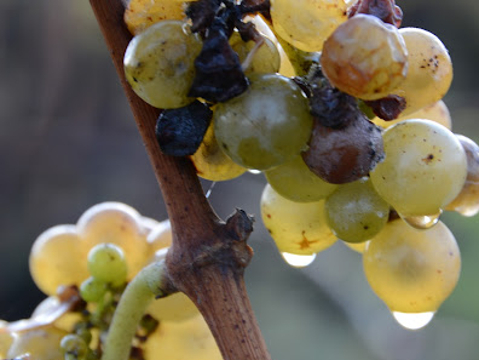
Question: Teleop here, how wide is the unripe green grape at (420,167) so I can set the jaws? [centimeters] Just the number.
Answer: 1.3

Question: In the real world, how wide is the blemished grape at (413,267)? [centimeters] Just the number.
Answer: 1.4

Question: Let me check the distance from the hanging water droplet at (414,319) to the unripe green grape at (420,167). [centimeters] Just the number.
Answer: 2.8

